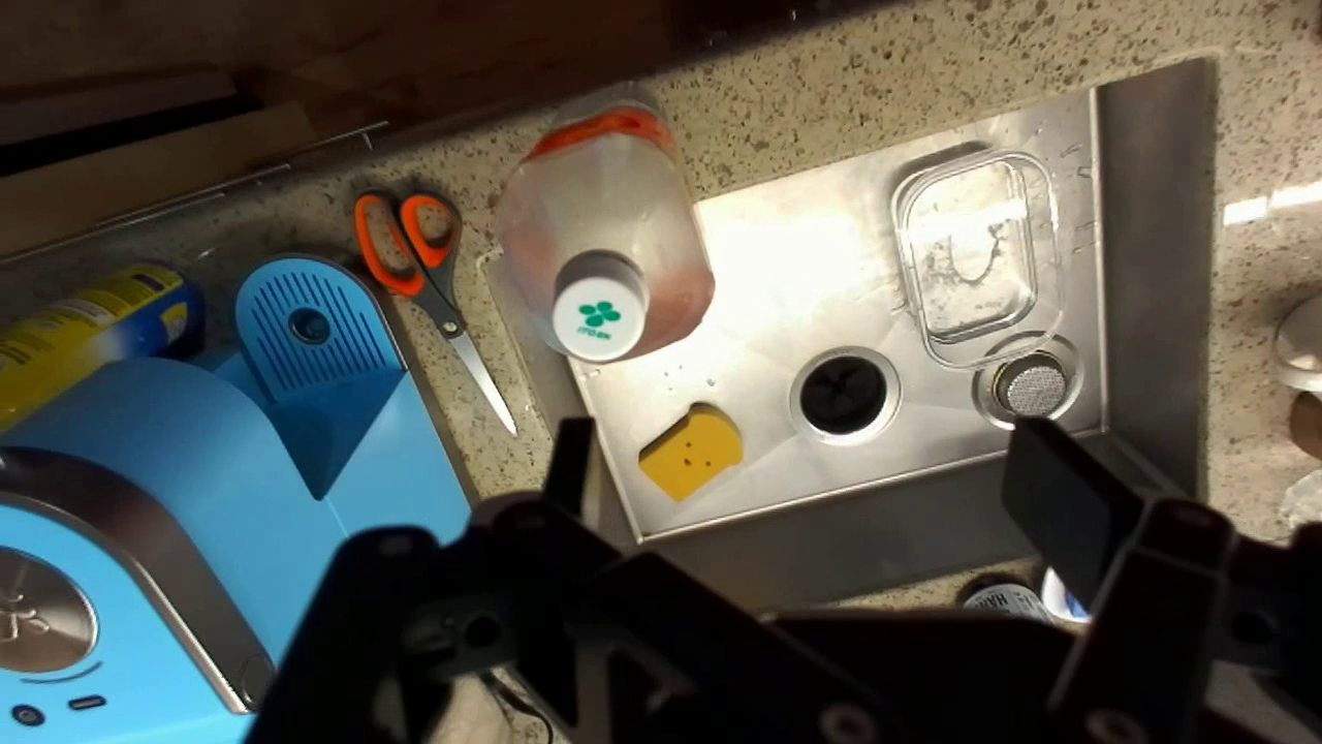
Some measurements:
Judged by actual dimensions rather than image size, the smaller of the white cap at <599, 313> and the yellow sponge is the white cap.
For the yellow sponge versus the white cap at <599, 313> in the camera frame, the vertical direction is down.
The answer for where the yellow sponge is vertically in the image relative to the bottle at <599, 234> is down.
